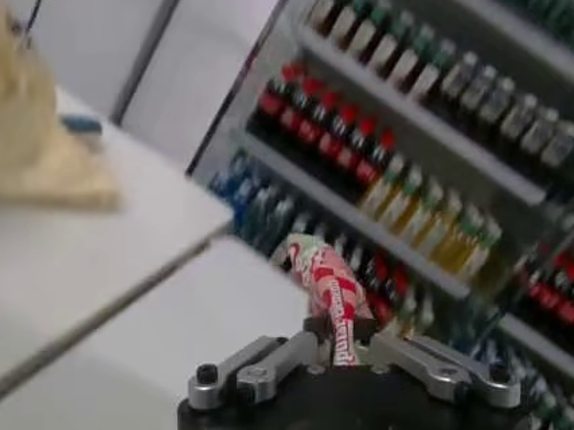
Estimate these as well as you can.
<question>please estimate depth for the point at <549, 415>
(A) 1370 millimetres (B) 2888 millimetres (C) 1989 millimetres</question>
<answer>(A) 1370 millimetres</answer>
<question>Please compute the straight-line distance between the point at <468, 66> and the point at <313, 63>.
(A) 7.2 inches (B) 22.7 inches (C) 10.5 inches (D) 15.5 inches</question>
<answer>(B) 22.7 inches</answer>
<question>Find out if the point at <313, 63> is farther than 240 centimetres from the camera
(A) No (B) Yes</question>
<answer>(A) No</answer>
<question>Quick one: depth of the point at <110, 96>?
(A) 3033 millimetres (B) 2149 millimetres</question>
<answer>(B) 2149 millimetres</answer>
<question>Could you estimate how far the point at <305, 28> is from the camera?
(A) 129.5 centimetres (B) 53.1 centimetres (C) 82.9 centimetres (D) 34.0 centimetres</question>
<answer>(A) 129.5 centimetres</answer>
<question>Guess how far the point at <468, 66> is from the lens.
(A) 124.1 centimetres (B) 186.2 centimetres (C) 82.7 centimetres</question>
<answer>(A) 124.1 centimetres</answer>
